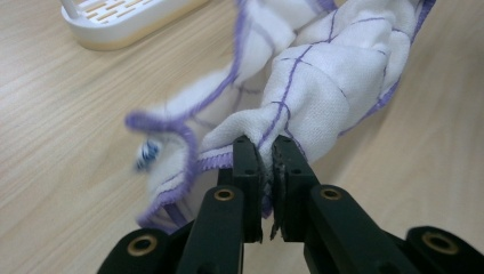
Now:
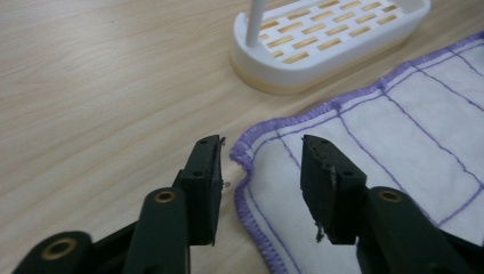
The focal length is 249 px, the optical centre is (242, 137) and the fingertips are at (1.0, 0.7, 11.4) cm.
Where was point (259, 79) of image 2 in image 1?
[90, 41]
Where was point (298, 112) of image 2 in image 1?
[126, 58]
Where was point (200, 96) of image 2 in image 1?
[50, 63]
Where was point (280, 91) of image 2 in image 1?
[109, 47]
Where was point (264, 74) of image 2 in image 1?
[90, 36]
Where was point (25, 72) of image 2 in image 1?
out of view
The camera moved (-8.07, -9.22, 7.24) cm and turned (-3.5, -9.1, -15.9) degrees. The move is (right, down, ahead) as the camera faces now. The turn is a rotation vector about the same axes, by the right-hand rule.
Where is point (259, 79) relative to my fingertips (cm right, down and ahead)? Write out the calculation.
Same point in image 1: (90, 41)
Lens distortion: small
Without the rotation = (90, 41) rotated by (3.5, 9.1, 15.9) degrees = (168, -1)
Disparity in x = 168 - 259 = -91 px
Pixels from centre = 168 - 242 = -74 px
Depth = (focal length * move right - pixels from centre * move ahead) / disparity = (249 * (-8.07) - (-74) * 7.24) / (-91) = (-2009.43 - (-535.76)) / (-91) = -1473.67 / (-91) = 16.2 cm
Right of the camera = (x - centre x) * depth / focal length = (259 - 242) * 16.2 / 249 = 1.1 cm
Down from the camera = (y - centre y) * depth / focal length = (79 - 137) * 16.2 / 249 = -3.8 cm
Offset = (right, down, depth) - fingertips = (1.1, -3.8, 16.2) - (1.0, 0.7, 11.4) = (0.1, -4.5, 4.8) cm
Is that point where the fingertips would close? no
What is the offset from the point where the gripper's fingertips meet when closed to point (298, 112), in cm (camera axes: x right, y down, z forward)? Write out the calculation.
Same point in image 1: (126, 58)
Lens distortion: small
Without the rotation = (126, 58) rotated by (3.5, 9.1, 15.9) degrees = (195, 23)
Disparity in x = 195 - 298 = -103 px
Pixels from centre = 195 - 242 = -47 px
Depth = (focal length * move right - pixels from centre * move ahead) / disparity = (249 * (-8.07) - (-47) * 7.24) / (-103) = (-2009.43 - (-340.28)) / (-103) = -1669.15 / (-103) = 16.2 cm
Right of the camera = (x - centre x) * depth / focal length = (298 - 242) * 16.2 / 249 = 3.6 cm
Down from the camera = (y - centre y) * depth / focal length = (112 - 137) * 16.2 / 249 = -1.6 cm
Offset = (right, down, depth) - fingertips = (3.6, -1.6, 16.2) - (1.0, 0.7, 11.4) = (2.6, -2.3, 4.8) cm
Is that point where the fingertips would close? no
